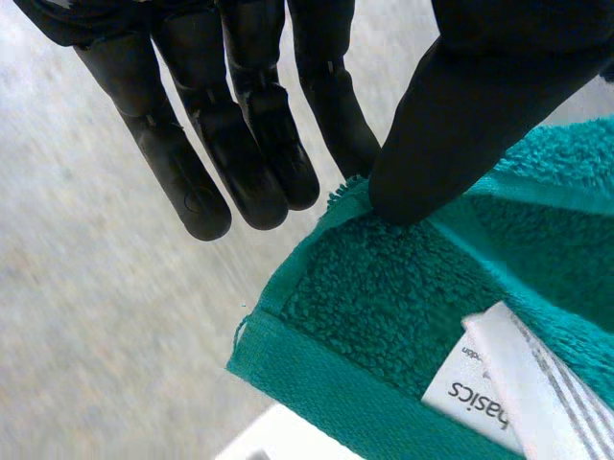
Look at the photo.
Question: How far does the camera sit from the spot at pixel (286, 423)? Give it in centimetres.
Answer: Roughly 54.9 centimetres.

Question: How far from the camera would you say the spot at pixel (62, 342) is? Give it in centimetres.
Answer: It's 52.4 centimetres away.

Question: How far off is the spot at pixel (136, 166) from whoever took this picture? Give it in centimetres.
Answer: It's roughly 59.8 centimetres from the lens.

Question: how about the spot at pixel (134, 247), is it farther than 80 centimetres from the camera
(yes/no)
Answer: No

